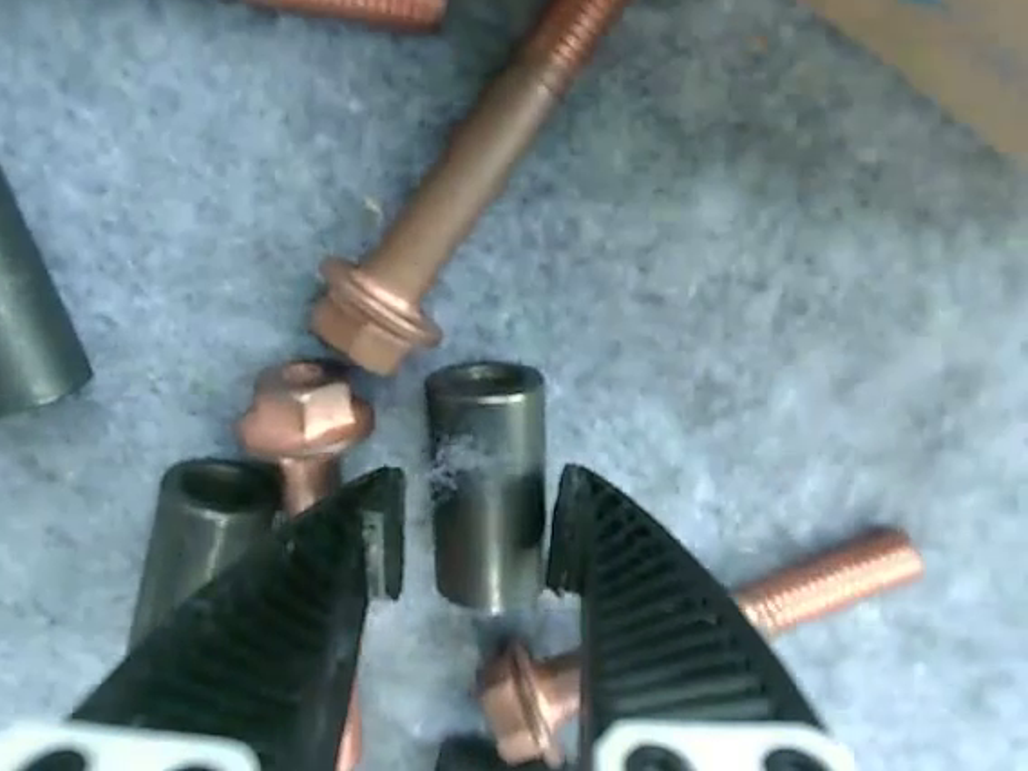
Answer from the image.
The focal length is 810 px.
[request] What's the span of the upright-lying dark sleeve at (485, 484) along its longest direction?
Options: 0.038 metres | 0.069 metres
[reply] 0.038 metres
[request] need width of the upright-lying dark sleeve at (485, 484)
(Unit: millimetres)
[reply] 16 millimetres
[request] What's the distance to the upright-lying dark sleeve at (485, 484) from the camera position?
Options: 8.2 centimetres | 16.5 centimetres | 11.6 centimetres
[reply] 11.6 centimetres
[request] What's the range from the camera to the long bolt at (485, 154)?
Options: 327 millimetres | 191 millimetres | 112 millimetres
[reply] 112 millimetres
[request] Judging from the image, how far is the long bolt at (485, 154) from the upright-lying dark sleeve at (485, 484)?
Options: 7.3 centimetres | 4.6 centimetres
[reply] 4.6 centimetres
